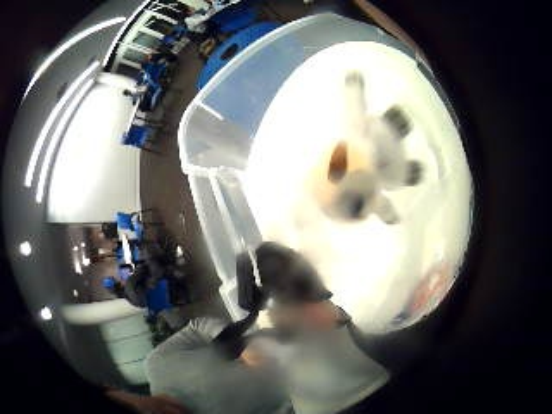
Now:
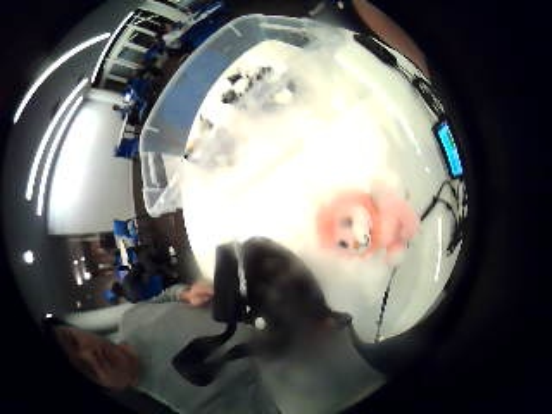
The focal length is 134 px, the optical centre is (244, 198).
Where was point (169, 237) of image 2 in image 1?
[178, 236]
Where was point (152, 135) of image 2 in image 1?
[207, 130]
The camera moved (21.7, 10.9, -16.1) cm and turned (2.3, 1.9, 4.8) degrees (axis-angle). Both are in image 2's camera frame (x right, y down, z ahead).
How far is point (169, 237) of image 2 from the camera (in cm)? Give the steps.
Match in image 1: (178, 236)
Lens distortion: too large to triangulate
Estimated depth: about 210.7 cm
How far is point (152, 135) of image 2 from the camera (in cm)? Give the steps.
Match in image 1: (207, 130)
Lens distortion: too large to triangulate
Estimated depth: about 33.5 cm
